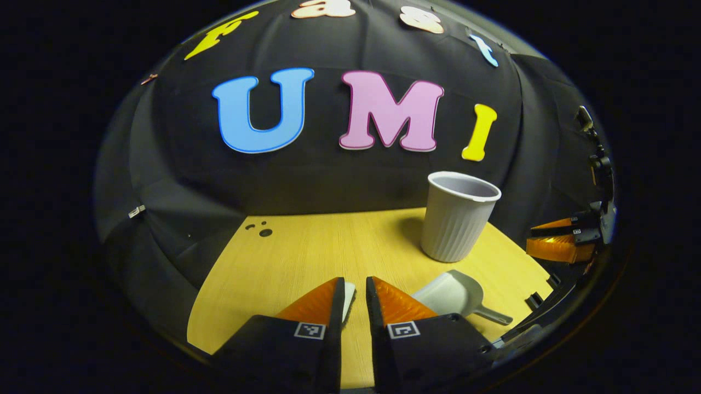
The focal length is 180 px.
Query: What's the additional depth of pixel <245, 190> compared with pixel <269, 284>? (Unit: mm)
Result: 142 mm
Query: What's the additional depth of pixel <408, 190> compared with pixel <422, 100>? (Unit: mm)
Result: 179 mm
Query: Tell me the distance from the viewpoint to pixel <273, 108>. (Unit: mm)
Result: 325 mm
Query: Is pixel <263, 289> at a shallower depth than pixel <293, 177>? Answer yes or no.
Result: yes
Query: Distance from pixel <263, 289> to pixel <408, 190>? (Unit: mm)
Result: 511 mm
